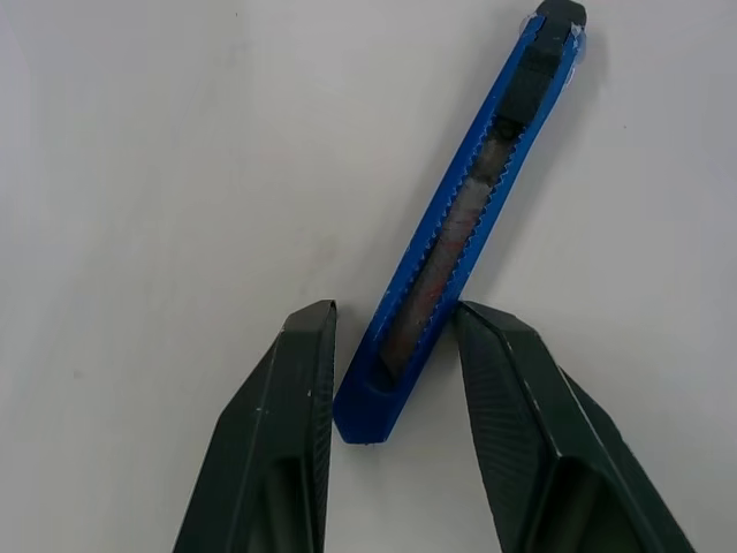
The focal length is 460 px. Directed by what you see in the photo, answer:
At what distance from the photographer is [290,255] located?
10.4cm

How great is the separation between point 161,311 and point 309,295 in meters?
0.035

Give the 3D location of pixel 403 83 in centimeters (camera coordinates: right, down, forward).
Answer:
(0.9, -4.5, 10.5)

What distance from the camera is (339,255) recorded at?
0.103m

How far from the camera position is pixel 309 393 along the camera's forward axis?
68 mm

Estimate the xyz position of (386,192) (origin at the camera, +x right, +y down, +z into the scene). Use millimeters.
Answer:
(4, -19, 103)

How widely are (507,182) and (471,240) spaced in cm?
1.4

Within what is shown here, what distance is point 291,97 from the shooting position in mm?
108

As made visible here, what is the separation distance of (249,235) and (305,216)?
1.4cm

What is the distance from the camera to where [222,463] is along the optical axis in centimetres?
6.1

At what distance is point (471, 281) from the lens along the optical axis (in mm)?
98

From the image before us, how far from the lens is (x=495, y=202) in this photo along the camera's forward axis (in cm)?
9.6

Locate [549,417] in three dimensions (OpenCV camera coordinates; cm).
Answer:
(2.6, 1.9, 6.3)

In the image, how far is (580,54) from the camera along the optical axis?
0.099 meters

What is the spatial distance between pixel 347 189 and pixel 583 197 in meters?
0.052

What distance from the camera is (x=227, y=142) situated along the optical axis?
0.355 feet

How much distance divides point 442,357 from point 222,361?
0.049m

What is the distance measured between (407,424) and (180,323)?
56 millimetres
